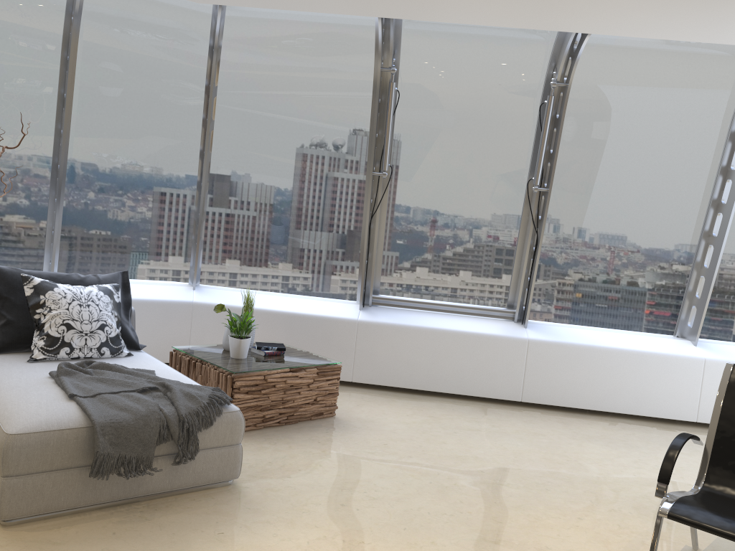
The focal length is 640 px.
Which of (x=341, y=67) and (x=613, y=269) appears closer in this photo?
(x=341, y=67)

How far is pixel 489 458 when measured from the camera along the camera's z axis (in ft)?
14.0

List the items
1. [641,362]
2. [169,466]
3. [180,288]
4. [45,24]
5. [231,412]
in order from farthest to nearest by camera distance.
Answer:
[180,288]
[641,362]
[45,24]
[231,412]
[169,466]

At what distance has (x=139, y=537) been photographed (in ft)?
9.13

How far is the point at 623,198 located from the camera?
572 centimetres

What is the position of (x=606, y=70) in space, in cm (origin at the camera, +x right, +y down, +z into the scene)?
(199, -171, 530)

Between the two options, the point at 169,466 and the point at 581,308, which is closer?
the point at 169,466

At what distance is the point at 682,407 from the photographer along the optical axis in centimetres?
563

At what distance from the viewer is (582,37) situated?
4807 mm

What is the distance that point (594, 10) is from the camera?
386 cm

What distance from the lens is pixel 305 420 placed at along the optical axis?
4.68 meters

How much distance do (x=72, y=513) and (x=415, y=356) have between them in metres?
3.39

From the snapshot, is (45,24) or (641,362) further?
(641,362)

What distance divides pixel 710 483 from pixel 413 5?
3.20 metres

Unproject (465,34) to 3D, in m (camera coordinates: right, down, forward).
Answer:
(0.80, -1.97, 5.19)

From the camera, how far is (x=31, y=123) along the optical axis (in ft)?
17.3

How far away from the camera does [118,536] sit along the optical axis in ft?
9.09

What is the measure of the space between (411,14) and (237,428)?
9.43ft

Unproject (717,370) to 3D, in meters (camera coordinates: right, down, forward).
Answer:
(3.07, 0.84, 5.59)

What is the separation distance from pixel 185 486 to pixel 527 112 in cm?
413

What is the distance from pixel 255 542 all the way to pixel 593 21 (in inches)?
142

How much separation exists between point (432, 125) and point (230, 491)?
363 cm

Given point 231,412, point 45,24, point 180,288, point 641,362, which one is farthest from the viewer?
point 180,288
